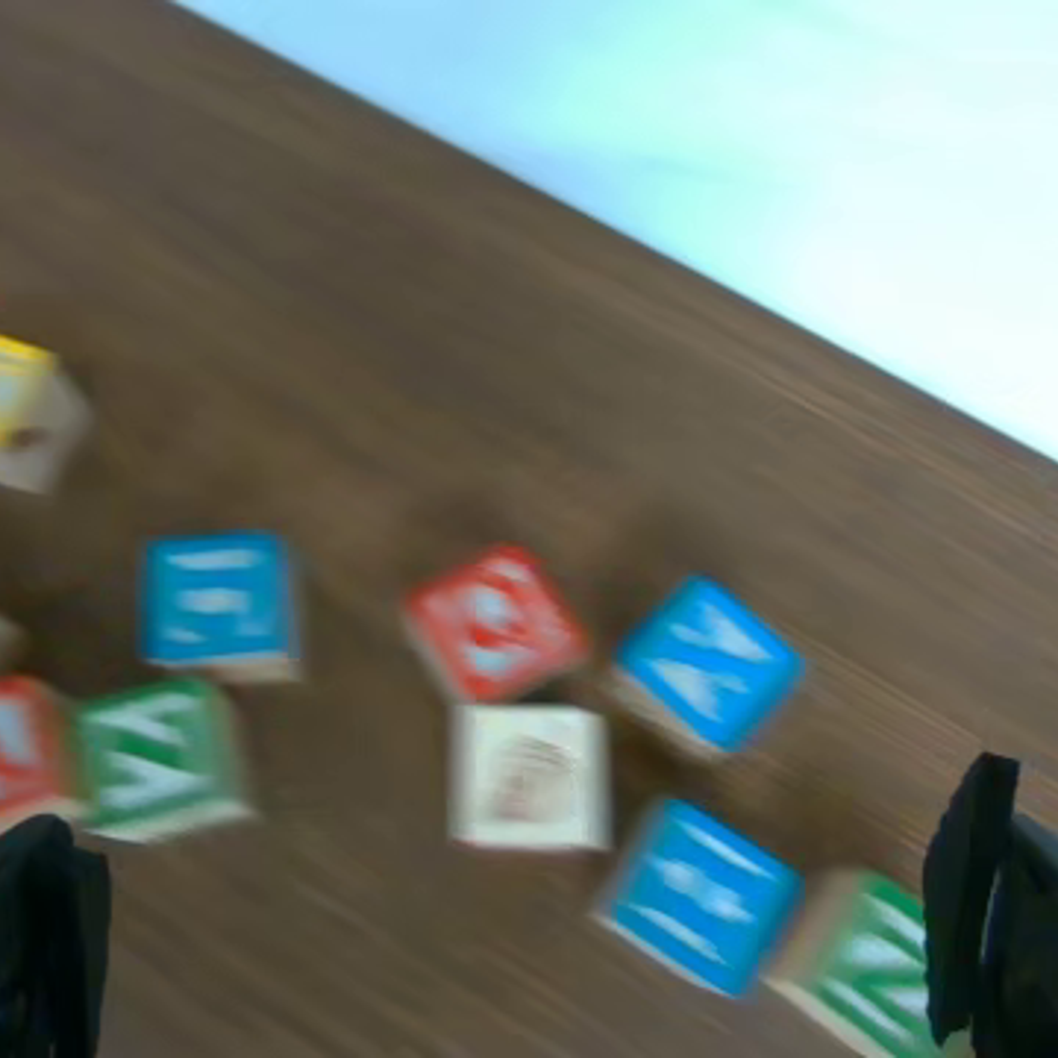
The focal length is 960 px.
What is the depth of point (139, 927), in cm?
22.9
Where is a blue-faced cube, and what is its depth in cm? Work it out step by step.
Location: (706, 674)
Edges: (648, 622), (760, 721)
Size in pixels = sqrt((760 - 648)**2 + (721 - 622)**2) = 149 px
True size ~ 3.4 cm
Distance from the camera = focal length * true size / size in pixels = 960 * 3.4 / 149 = 21.9 cm
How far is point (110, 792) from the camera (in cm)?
21.1
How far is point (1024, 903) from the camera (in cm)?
7.8
